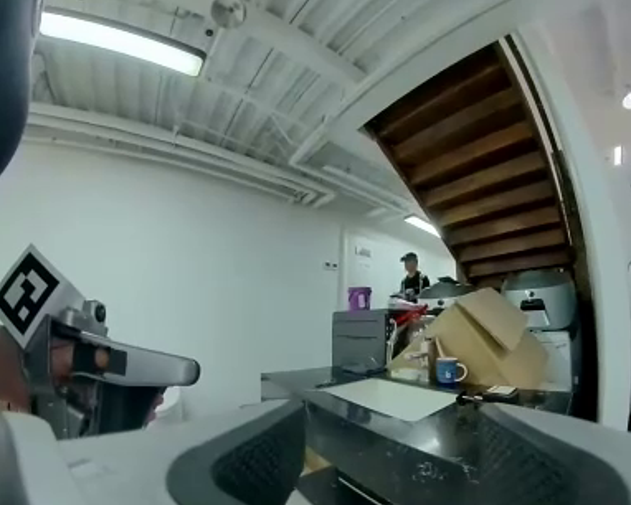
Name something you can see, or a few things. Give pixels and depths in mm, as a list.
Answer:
- table (410, 502): 294 mm

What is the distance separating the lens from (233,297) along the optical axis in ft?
8.59

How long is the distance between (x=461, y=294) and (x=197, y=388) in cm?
252.8

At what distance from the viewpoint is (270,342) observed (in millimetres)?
2652

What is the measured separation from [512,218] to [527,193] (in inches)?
13.46

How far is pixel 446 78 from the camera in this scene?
153.0 cm

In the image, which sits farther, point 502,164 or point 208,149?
point 208,149

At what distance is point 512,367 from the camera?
1.936 ft

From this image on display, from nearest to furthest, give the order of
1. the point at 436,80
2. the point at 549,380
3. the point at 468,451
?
the point at 468,451
the point at 549,380
the point at 436,80

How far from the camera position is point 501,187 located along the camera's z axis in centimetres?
178.2

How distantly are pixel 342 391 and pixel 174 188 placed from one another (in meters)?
2.67

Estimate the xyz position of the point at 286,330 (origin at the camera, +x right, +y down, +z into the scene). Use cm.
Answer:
(-34.4, 86.3, 277.0)

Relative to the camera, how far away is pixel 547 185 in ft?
4.83

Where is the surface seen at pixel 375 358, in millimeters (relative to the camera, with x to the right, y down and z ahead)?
(310, 583, 1257)

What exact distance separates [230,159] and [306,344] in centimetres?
211.5

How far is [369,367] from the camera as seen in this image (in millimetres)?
1029

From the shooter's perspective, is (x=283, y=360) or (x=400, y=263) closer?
(x=283, y=360)

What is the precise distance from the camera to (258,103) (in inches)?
79.14
